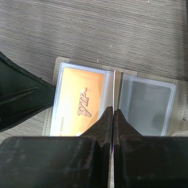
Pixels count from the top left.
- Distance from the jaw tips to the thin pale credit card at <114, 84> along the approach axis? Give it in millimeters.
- 34 millimeters
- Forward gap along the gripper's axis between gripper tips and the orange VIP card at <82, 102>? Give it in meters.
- 0.021 meters
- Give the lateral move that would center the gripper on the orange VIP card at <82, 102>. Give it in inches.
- 1.4 inches left
